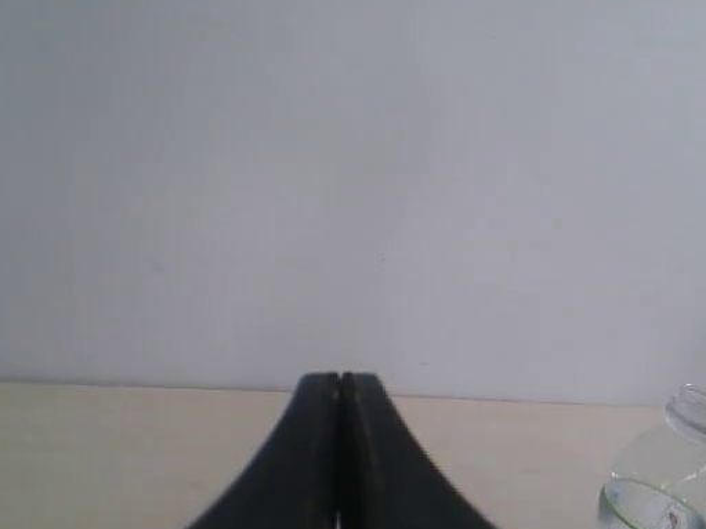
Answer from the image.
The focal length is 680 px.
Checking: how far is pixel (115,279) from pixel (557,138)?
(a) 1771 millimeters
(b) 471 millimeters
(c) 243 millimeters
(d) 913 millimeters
b
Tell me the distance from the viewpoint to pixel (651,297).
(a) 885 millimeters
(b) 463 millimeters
a
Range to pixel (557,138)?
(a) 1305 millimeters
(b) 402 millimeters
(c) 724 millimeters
c
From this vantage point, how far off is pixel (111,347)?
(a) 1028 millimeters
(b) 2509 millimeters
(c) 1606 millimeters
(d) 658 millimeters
d
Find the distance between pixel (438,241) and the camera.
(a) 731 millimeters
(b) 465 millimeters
a
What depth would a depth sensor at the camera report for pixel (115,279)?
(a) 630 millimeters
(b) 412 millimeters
a
